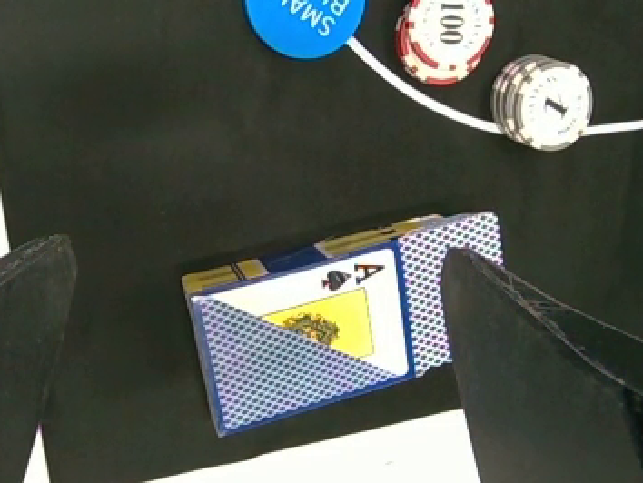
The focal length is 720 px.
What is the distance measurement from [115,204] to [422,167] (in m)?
0.134

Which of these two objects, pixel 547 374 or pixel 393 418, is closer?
pixel 547 374

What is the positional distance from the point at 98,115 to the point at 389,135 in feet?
0.404

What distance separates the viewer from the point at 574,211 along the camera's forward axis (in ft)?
1.164

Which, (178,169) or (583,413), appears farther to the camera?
(178,169)

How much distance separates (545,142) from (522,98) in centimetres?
2.3

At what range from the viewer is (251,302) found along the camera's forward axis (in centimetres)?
28.8

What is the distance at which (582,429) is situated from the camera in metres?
0.084

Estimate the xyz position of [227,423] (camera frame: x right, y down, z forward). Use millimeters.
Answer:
(-39, 74, 299)

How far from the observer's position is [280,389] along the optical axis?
30.3cm

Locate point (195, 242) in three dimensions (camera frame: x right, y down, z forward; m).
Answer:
(-0.053, 0.000, 0.296)

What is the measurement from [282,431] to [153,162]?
138 millimetres

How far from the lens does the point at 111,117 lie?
270 mm

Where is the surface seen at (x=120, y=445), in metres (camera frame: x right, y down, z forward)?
(-0.086, 0.087, 0.309)

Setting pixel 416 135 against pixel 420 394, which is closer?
pixel 416 135

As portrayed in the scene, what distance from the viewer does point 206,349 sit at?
287 millimetres

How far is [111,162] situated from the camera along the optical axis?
27.5 cm

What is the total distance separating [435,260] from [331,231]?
1.81 inches

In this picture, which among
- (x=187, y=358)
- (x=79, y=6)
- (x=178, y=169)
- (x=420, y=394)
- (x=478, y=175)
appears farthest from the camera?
(x=420, y=394)

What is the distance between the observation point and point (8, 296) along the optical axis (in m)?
0.116

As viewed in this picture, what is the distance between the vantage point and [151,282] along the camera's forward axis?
0.294 m

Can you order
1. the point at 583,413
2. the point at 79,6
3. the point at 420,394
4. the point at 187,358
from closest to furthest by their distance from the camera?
the point at 583,413, the point at 79,6, the point at 187,358, the point at 420,394

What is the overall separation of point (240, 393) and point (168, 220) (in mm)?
77
